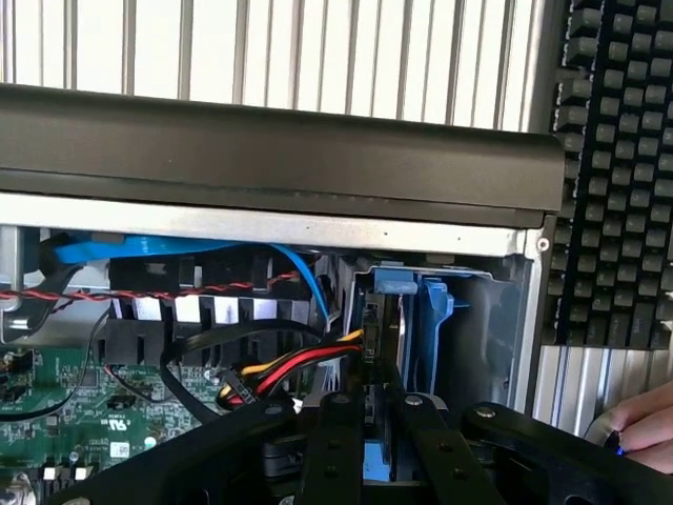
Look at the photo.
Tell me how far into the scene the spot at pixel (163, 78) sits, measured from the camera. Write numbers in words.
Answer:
Thirty centimetres.
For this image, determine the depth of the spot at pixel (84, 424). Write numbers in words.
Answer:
Thirty centimetres.
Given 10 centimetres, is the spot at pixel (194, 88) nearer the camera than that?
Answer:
No.
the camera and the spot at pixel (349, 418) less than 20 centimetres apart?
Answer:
Yes.
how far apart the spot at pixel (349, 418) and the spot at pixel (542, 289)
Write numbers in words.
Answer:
Eleven centimetres.
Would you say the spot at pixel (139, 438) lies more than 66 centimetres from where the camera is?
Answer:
No.
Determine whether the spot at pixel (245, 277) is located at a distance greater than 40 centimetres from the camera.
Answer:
No.
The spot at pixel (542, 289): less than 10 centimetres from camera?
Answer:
No.
